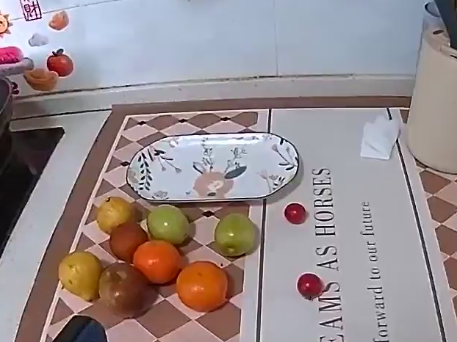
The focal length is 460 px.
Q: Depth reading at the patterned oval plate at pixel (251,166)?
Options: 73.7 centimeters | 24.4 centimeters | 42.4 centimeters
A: 73.7 centimeters
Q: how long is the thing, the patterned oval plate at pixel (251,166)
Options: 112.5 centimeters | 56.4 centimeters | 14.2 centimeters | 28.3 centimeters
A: 28.3 centimeters
